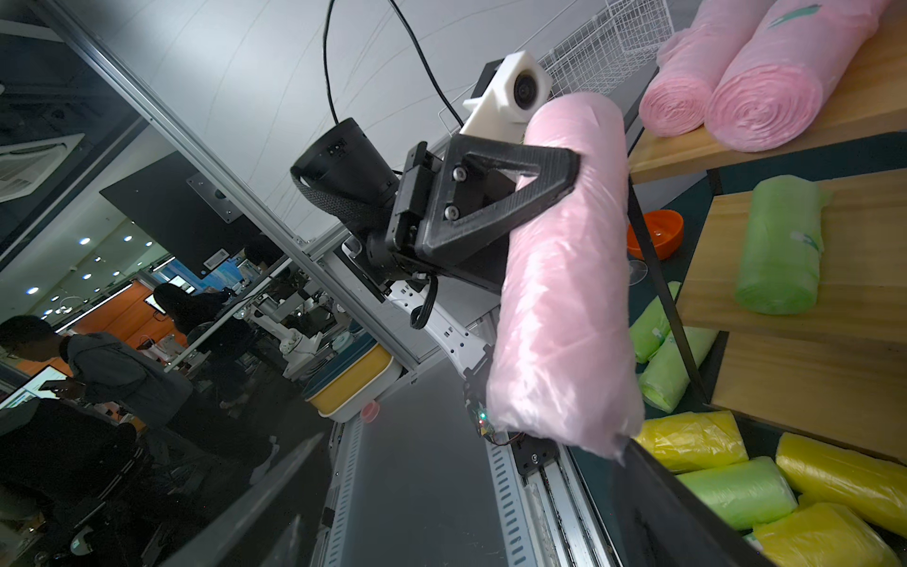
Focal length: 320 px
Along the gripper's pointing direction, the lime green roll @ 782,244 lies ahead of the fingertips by 20.5 cm.
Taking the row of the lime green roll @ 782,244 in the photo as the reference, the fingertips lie below it.
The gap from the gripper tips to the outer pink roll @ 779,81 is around 22.8 cm.
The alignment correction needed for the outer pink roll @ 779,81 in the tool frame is 16.2 cm to the right and 9.9 cm up.
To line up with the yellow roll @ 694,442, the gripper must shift right.
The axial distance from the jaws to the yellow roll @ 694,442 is 18.4 cm.
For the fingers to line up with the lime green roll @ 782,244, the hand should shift 28.4 cm to the right.
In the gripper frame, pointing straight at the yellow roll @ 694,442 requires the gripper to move down.
